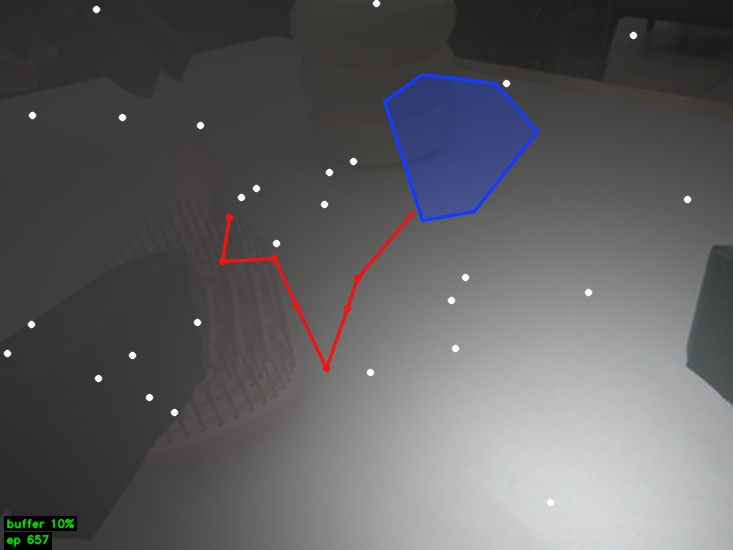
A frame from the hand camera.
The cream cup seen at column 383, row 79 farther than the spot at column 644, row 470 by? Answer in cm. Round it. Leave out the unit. 15
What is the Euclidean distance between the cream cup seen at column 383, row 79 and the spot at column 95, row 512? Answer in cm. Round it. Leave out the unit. 27
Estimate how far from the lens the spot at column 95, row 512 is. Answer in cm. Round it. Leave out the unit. 7
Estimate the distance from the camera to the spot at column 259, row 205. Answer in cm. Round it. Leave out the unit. 30
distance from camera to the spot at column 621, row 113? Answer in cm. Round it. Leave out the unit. 36
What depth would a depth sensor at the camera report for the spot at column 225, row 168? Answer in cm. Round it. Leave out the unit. 35
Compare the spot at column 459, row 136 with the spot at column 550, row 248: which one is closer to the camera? spot at column 550, row 248
